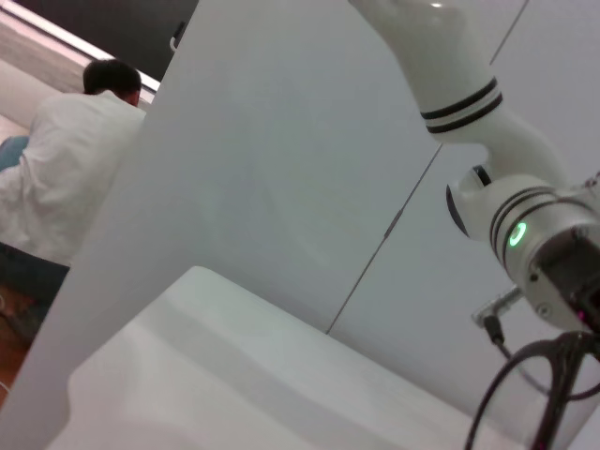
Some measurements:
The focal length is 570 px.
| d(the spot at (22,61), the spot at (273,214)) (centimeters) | 355.4 |
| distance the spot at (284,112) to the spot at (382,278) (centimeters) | 25.1 |
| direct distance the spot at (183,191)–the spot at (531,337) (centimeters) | 49.6 |
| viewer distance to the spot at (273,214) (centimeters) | 74.4 |
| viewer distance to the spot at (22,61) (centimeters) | 365.1 |
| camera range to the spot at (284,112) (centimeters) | 71.9 |
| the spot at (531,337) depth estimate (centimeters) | 75.5 |
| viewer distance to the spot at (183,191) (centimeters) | 74.5 |
